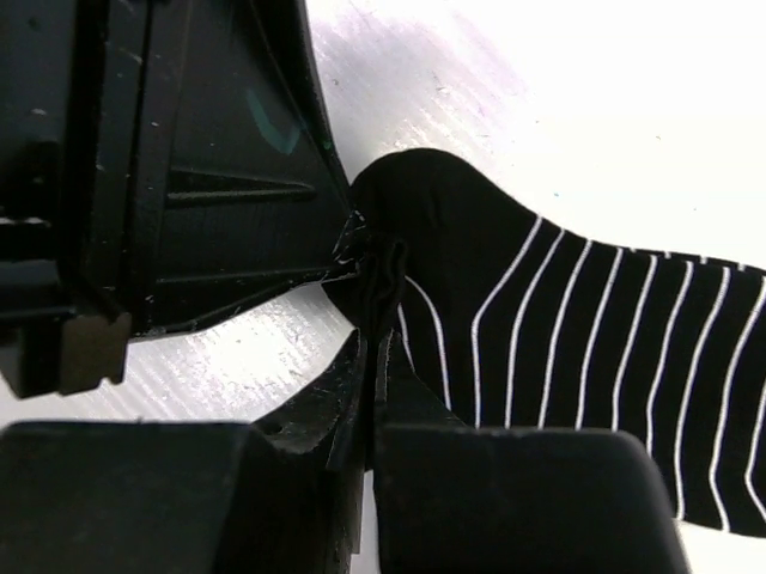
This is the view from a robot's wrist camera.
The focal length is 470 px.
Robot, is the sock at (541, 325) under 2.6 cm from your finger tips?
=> Nope.
